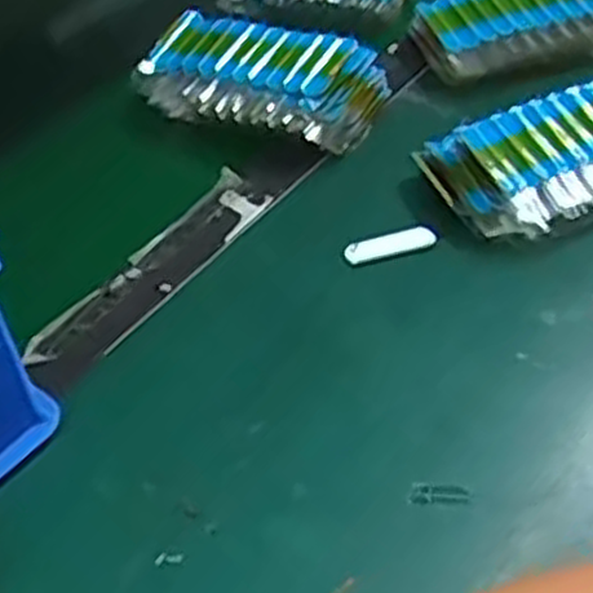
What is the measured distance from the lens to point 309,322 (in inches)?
23.58

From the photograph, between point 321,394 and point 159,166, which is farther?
point 159,166

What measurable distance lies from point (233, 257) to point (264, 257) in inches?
0.82

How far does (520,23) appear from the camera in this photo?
0.75 metres

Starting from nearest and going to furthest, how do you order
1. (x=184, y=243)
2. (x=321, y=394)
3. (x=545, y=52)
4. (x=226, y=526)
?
(x=226, y=526), (x=321, y=394), (x=184, y=243), (x=545, y=52)

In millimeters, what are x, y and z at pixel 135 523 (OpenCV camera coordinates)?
(-85, 119, 507)

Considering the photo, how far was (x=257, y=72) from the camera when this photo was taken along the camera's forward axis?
2.283 ft

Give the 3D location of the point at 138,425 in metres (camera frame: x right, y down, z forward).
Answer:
(-0.089, 0.073, 0.544)

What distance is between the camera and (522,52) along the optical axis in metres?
0.71

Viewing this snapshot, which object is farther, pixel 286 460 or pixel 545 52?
pixel 545 52

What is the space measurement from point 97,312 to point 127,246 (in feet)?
0.76

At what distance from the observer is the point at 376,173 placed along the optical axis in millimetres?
686

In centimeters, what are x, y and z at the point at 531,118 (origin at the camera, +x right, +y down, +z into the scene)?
(16.4, -12.4, 65.7)

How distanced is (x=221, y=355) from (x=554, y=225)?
9.10 inches

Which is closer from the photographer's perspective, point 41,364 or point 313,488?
point 313,488

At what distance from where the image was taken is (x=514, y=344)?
22.68 inches

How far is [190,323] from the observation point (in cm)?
59.8

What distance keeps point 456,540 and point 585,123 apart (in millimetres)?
317

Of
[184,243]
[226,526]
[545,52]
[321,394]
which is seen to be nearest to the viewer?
[226,526]

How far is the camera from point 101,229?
82.8 centimetres

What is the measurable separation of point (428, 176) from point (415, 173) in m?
0.01

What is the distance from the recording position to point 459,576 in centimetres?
47.4

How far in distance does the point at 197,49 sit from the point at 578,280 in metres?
0.34
